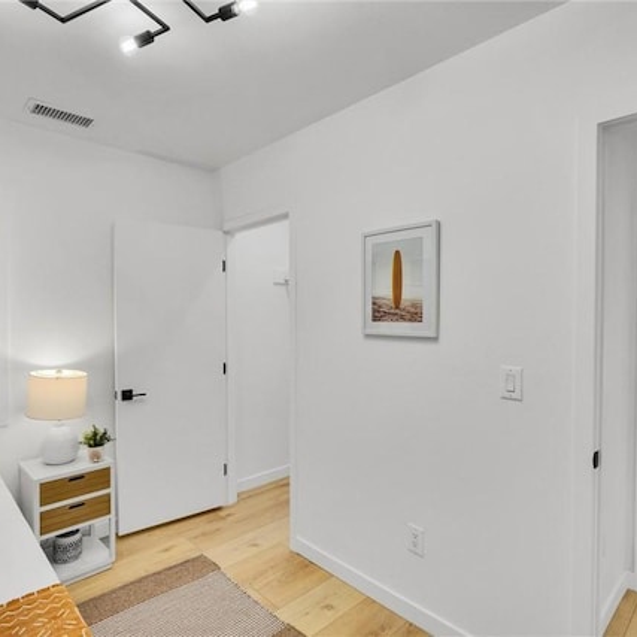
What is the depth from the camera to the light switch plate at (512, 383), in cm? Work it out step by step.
Opposite edges: (512, 366), (511, 400)
Actual size parallel to the image plane ≈ 13.2 cm
Apparent size = √((512 − 511)² + (400 − 366)²) = 34 px
Focal length ≈ 450 px
Distance from the camera = focal length × actual size ÷ apparent size = 450 × 13.2 ÷ 34 = 174.7 cm
